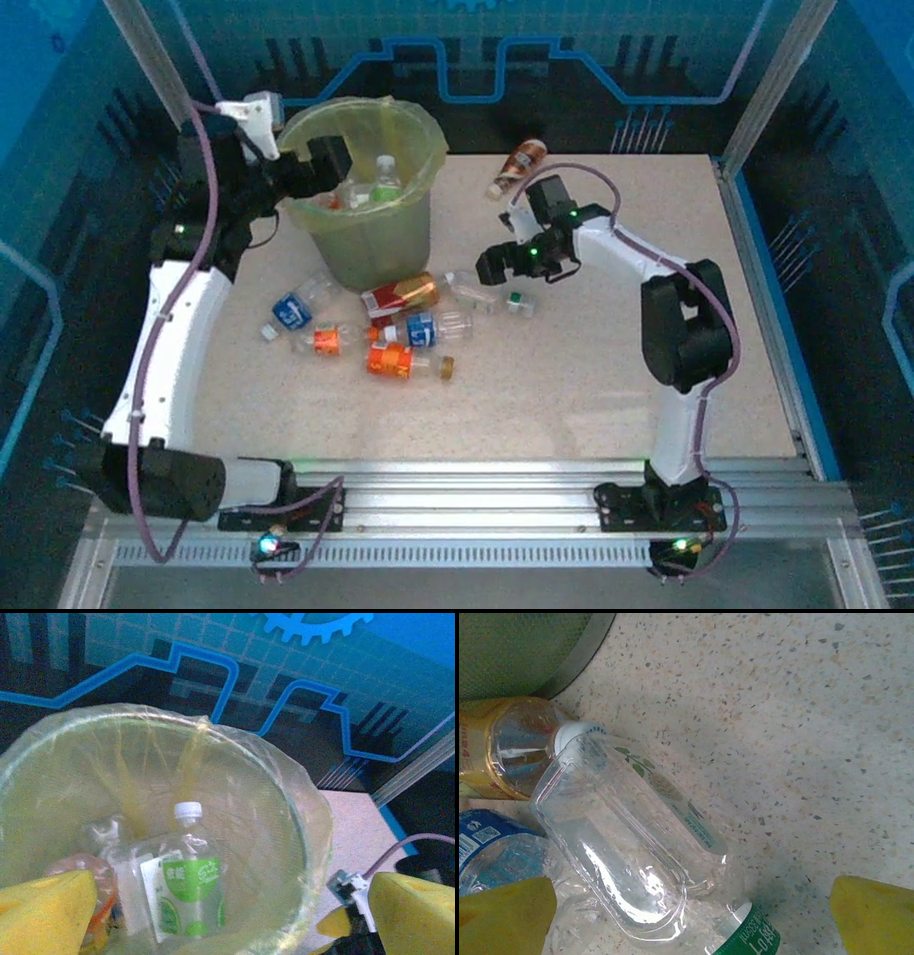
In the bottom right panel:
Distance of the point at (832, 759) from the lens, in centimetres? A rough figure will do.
14 centimetres
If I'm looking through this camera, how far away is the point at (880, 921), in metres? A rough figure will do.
0.07 metres
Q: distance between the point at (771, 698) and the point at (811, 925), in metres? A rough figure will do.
0.12 metres
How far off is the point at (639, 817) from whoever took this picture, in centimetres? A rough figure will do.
12 centimetres
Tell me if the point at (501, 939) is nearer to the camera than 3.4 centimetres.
no
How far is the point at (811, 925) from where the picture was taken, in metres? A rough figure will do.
0.15 metres
